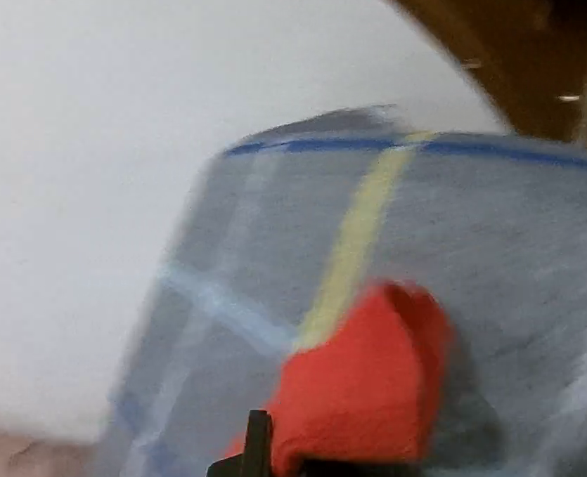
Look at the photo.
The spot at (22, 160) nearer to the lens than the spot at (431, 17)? yes
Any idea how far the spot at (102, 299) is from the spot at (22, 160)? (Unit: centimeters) about 12.0 cm
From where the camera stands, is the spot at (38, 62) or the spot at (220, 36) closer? the spot at (38, 62)
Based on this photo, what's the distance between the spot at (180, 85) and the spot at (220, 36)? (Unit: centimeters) about 5.1 cm
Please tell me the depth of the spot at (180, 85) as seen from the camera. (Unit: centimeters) about 29.9 cm
